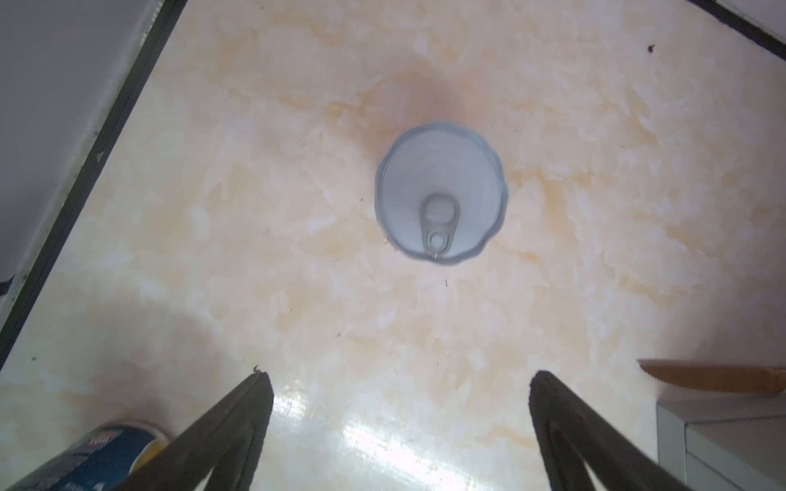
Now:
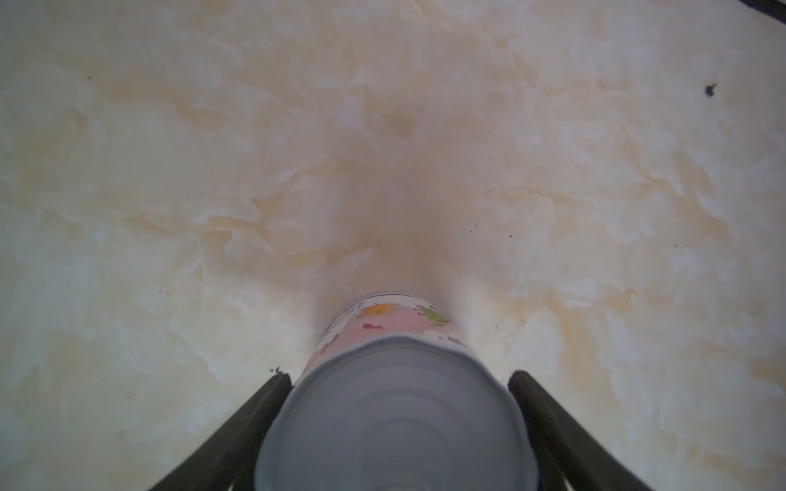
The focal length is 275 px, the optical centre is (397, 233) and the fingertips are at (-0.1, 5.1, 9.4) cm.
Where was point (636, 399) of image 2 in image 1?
[590, 243]
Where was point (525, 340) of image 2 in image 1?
[521, 197]
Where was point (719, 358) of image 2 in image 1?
[645, 222]
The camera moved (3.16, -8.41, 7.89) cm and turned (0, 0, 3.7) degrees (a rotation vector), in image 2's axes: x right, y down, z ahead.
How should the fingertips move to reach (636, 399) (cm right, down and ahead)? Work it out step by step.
In image 1: (590, 243)
Lens distortion: small
Without the rotation = (590, 243) rotated by (0, 0, -3.7) degrees = (590, 231)
Shift in y = 231 - 399 = -168 px
Pixels from centre = 231 - 233 = -2 px
Depth = (focal length × move down - pixels from centre × move ahead) / shift = (275 × (-8.41) - (-2) × 7.89) / (-168) = (-2312.75 - (-15.78)) / (-168) = -2296.97 / (-168) = 13.7 cm
Right of the camera ≈ 11.9 cm
Down from the camera ≈ 7.8 cm
Offset = (right, down, depth) - fingertips = (11.9, 7.8, 13.7) - (-0.1, 5.1, 9.4) = (12.0, 2.7, 4.3) cm
Between the fingers? no
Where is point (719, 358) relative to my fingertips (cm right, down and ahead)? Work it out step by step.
In image 1: (645, 222)
Lens distortion: small
Without the rotation = (645, 222) rotated by (0, 0, -3.7) degrees = (644, 206)
Shift in y = 206 - 358 = -152 px
Pixels from centre = 206 - 233 = -27 px
Depth = (focal length × move down - pixels from centre × move ahead) / shift = (275 × (-8.41) - (-27) × 7.89) / (-152) = (-2312.75 - (-213.03)) / (-152) = -2099.72 / (-152) = 13.8 cm
Right of the camera ≈ 16.2 cm
Down from the camera ≈ 5.9 cm
Offset = (right, down, depth) - fingertips = (16.2, 5.9, 13.8) - (-0.1, 5.1, 9.4) = (16.3, 0.8, 4.4) cm
Between the fingers? no
